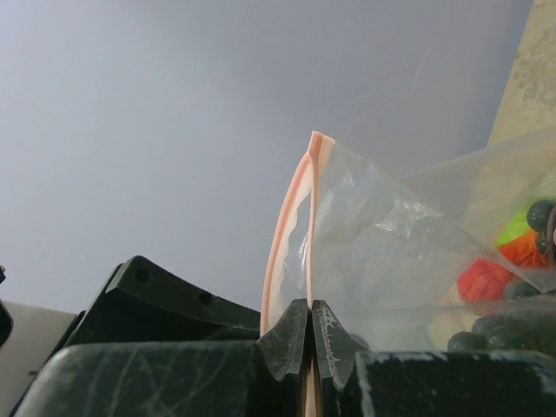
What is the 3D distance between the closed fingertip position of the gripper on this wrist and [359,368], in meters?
0.114

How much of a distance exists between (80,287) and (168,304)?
512 mm

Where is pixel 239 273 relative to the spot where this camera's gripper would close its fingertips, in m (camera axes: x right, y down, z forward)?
(-0.072, 0.065, 0.461)

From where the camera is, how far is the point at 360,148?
553mm

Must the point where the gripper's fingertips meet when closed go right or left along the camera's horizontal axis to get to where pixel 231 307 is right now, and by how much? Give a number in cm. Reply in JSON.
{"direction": "left", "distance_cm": 3.5}

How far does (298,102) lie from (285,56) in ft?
0.205

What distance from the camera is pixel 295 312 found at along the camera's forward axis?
0.393 ft

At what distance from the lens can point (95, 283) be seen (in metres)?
0.614

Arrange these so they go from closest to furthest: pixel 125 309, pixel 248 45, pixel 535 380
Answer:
pixel 535 380 → pixel 125 309 → pixel 248 45

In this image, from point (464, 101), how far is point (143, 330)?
1.739ft

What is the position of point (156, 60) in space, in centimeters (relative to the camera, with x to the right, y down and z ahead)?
(-16.2, -20.0, 52.8)

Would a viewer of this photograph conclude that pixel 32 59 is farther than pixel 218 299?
Yes

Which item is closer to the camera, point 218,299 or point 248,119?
point 218,299

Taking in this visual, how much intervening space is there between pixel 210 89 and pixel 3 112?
281 mm

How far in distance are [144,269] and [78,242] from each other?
47.1 cm

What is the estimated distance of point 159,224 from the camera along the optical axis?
58.6cm

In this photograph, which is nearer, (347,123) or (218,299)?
(218,299)

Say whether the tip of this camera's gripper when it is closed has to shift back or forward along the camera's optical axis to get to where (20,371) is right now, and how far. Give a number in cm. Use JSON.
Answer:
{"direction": "forward", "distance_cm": 2.0}

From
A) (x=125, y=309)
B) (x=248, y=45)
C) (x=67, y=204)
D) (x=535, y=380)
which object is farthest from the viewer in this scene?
(x=67, y=204)

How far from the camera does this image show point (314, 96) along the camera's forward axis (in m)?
0.535

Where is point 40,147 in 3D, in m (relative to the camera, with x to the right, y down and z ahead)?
(-0.330, -0.086, 0.560)

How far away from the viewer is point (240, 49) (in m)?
0.521

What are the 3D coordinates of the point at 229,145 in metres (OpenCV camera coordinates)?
(-0.068, -0.091, 0.555)

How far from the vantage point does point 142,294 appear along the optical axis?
0.586ft

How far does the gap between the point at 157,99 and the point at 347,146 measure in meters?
0.276

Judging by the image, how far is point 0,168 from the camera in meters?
0.569

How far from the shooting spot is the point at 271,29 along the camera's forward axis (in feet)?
1.686
